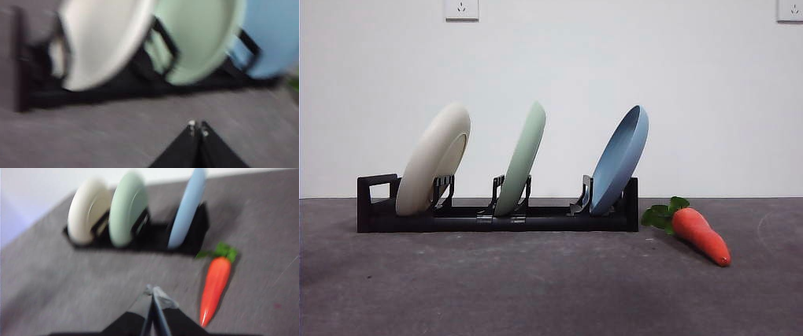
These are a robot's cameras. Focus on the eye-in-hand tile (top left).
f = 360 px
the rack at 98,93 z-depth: 45.5cm
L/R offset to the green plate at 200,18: right by 0.4cm
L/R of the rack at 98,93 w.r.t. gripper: left
